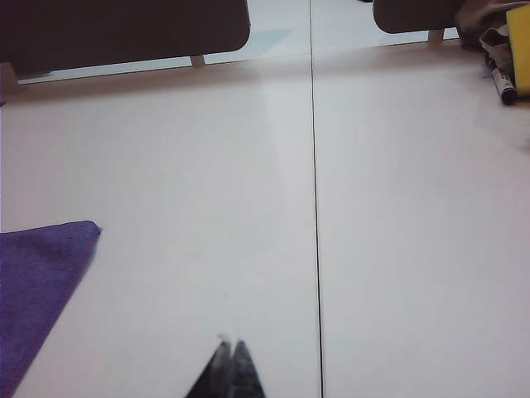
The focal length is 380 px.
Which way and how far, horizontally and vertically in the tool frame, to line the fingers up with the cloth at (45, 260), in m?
left 0.177 meters / down 0.123 meters
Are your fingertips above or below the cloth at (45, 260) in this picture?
below
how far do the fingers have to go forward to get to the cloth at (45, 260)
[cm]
17.0 centimeters
